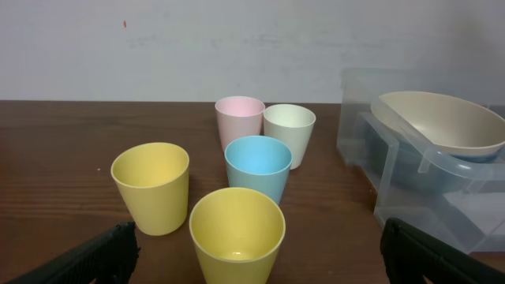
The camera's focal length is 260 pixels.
Operator: Would the large off-white round bowl at (458, 125) sit on the right once the photo is rotated through 180 degrees?
Robot: no
Operator: Would light from a torch held at the blue cup at (258, 156) have to travel right or left across the picture to reach the yellow cup at (150, 172)?
Robot: left
Operator: If something were placed exactly halfway between the yellow cup at (150, 172) and the blue cup at (258, 156), would it appear to the right of the yellow cup at (150, 172)?
Robot: yes
Operator: With sorted(objs, key=lambda o: o.x), would the large off-white round bowl at (458, 125) appear before or after a detection at the image's centre column?
Robot: after
